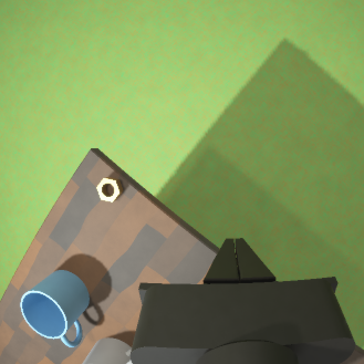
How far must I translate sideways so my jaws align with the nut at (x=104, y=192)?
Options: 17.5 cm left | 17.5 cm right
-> 17.5 cm left
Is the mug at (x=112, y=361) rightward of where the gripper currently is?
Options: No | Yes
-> No
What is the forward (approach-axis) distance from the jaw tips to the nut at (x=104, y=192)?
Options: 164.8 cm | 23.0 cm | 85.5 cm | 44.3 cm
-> 23.0 cm
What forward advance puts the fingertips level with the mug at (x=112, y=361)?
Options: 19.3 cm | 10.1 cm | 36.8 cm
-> 10.1 cm
